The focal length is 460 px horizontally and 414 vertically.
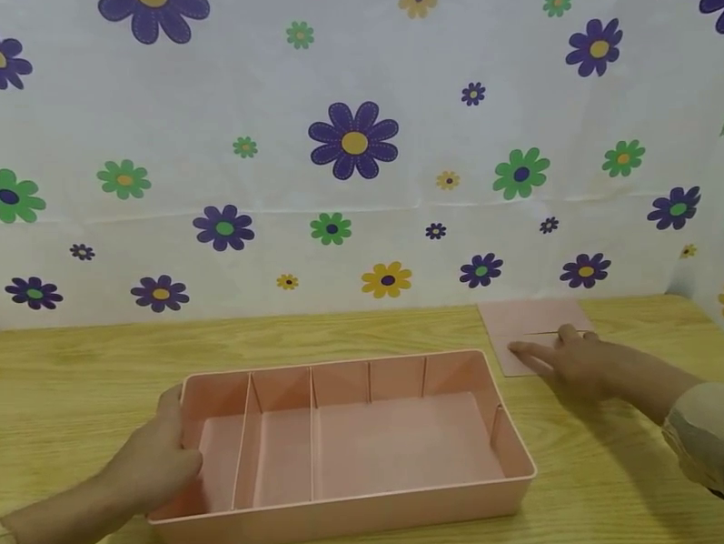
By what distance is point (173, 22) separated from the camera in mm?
435

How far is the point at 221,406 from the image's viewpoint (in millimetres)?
496

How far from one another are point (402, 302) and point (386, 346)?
0.082 metres

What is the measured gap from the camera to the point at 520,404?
1.712ft

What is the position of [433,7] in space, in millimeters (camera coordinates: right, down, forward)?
(69, -282, 443)

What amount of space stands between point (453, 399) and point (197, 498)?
0.913 ft

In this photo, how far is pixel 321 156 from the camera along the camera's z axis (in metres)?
0.520

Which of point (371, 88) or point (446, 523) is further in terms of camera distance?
point (371, 88)

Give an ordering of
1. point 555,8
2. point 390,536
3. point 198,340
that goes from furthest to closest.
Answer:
point 198,340
point 555,8
point 390,536

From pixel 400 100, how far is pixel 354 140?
0.066 m

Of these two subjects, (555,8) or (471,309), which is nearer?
(555,8)

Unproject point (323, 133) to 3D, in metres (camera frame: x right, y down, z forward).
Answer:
(-0.041, -0.166, 0.506)

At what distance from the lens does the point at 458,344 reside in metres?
0.608

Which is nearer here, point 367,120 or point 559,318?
point 367,120

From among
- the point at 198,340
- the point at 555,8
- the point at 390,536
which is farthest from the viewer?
the point at 198,340

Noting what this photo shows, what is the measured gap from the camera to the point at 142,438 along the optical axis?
390mm

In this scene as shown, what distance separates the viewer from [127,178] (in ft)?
1.716

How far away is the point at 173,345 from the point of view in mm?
620

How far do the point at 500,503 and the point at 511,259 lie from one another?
340 mm

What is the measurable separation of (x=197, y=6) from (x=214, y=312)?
39.5 centimetres

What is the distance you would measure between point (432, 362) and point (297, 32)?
390 millimetres

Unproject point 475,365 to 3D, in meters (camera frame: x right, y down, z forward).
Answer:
(0.126, 0.114, 0.507)

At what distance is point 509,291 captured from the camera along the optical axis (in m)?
0.661
